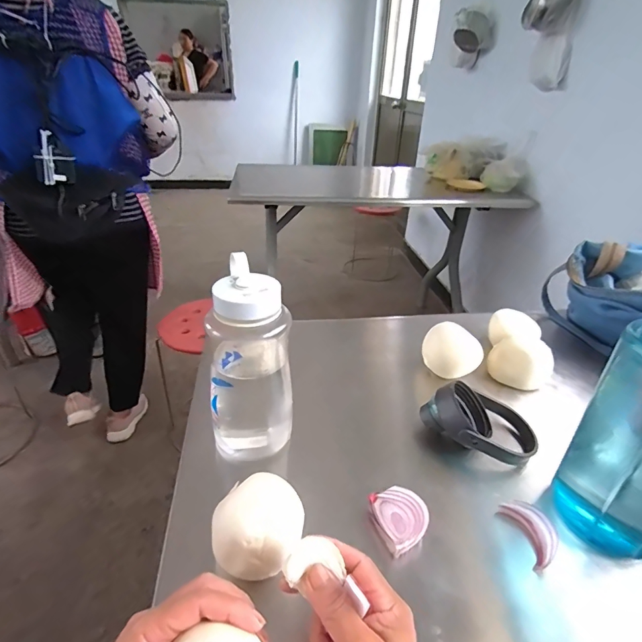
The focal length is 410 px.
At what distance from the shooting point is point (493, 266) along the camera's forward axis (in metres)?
1.918

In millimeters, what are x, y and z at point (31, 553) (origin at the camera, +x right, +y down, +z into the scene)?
(-773, 621, 1096)

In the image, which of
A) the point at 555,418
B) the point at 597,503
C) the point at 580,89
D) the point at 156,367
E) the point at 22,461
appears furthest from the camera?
the point at 580,89

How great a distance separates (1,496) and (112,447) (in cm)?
31.2

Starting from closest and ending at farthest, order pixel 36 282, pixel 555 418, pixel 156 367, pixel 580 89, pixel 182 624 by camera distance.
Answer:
1. pixel 182 624
2. pixel 555 418
3. pixel 36 282
4. pixel 156 367
5. pixel 580 89

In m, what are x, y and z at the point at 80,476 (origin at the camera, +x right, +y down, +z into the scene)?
(-0.763, 0.493, 1.298)

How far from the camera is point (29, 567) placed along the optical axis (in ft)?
3.496

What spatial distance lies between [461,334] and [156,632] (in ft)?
1.595

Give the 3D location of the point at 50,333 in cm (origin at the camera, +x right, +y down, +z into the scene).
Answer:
(-117.0, 5.4, 176.8)

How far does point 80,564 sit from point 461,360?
112.8cm

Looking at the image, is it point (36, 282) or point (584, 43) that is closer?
point (36, 282)

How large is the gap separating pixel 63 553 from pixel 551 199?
2341mm

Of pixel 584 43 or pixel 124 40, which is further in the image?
pixel 584 43

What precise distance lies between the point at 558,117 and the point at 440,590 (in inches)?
84.73

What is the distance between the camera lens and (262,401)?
0.487m

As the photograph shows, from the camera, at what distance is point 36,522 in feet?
3.804

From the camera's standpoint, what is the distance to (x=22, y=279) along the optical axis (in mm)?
1175

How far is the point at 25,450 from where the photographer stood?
1.355 metres

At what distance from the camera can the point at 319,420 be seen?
76.6 centimetres

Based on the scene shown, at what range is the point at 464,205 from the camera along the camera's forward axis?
174.0 centimetres

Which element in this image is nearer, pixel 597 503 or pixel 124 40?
pixel 597 503

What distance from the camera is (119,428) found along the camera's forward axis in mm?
1438

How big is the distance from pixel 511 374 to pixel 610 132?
1755 millimetres
